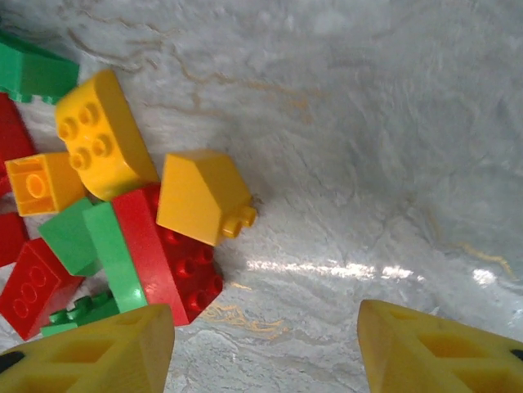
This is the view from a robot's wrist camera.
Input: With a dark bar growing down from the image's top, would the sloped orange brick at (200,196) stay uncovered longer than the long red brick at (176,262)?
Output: no
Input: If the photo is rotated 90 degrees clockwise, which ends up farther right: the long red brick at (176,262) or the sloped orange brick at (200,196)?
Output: the sloped orange brick
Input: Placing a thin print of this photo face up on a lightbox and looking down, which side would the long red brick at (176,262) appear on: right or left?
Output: left
